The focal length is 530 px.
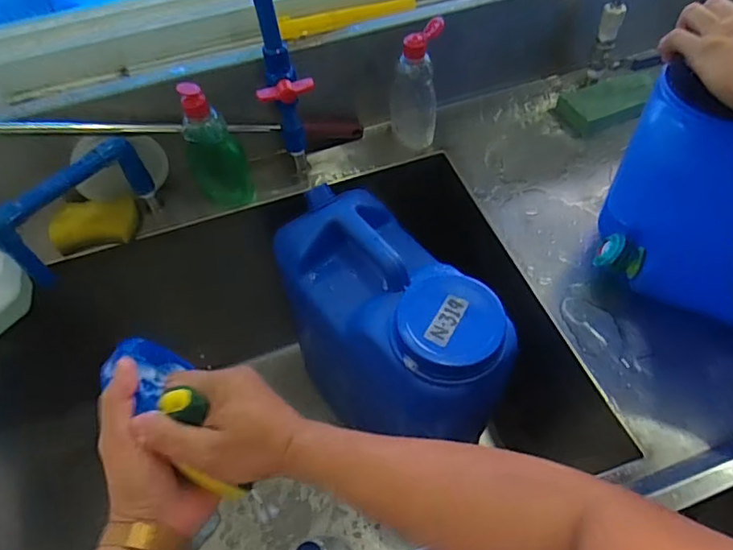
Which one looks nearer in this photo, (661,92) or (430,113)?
(661,92)

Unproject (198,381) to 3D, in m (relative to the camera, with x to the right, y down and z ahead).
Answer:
(-0.123, 0.078, 0.388)

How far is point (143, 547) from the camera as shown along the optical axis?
353 mm

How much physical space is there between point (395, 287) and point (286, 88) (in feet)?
0.848

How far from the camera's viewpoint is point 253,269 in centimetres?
90.1

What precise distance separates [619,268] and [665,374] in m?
0.120

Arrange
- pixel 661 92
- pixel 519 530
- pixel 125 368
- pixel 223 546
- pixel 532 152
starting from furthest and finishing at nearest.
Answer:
pixel 223 546 → pixel 532 152 → pixel 661 92 → pixel 125 368 → pixel 519 530

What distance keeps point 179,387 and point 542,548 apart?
0.261 meters

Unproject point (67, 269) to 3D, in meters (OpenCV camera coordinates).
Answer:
(-0.381, -0.007, 0.683)

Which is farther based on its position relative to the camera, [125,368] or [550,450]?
[550,450]

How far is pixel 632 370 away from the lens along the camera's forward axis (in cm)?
54.7

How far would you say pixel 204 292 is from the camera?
2.901 ft

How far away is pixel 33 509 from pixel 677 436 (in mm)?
661

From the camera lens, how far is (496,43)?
78.7 centimetres

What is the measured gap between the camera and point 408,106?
2.322ft

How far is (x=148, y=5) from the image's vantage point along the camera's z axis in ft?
2.341

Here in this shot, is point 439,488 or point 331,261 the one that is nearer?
point 439,488

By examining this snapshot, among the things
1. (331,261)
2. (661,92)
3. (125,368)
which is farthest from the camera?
(331,261)

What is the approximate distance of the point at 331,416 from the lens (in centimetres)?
92.9

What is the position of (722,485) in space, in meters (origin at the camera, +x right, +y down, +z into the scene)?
(0.313, 0.184, 0.457)

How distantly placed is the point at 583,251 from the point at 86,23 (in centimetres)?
69.2

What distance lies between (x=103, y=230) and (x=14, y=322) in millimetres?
145

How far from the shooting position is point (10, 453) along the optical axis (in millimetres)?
565
